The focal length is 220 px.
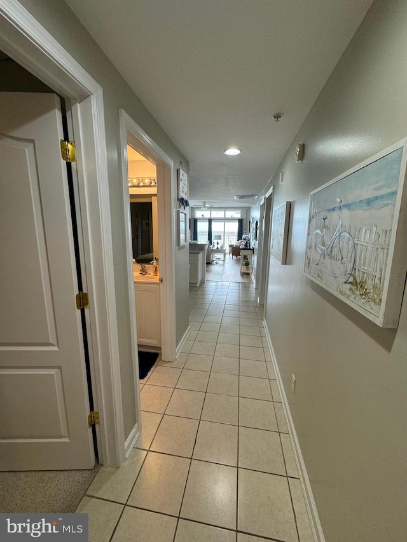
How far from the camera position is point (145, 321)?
2.62 m

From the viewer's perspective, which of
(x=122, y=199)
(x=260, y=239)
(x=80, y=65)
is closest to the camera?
(x=80, y=65)

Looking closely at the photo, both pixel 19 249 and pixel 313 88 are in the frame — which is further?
pixel 313 88

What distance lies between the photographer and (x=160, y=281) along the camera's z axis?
92.7 inches

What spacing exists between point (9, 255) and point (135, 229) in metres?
1.85

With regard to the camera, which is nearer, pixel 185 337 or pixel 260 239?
pixel 185 337

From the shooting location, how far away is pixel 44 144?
39.7 inches

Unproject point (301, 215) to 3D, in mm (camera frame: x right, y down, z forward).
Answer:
(773, -438, 1717)

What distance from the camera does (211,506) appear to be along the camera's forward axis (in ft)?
3.94

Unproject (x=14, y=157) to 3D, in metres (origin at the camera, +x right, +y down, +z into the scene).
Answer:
(-0.88, -0.53, 1.02)

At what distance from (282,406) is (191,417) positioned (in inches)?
31.5

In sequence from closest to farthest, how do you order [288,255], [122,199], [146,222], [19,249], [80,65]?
[80,65] < [19,249] < [122,199] < [288,255] < [146,222]

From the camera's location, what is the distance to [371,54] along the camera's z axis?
85 cm

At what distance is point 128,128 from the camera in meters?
1.36

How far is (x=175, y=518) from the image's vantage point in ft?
3.76

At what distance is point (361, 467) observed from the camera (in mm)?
772

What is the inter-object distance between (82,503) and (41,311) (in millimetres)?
1095

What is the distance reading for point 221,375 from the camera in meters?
2.33

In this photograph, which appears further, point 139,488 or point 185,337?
point 185,337

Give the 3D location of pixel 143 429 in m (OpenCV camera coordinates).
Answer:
(-0.46, 1.23, 1.68)

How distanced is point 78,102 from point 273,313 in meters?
2.69

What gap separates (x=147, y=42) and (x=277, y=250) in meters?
2.05

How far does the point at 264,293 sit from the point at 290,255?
2177 mm
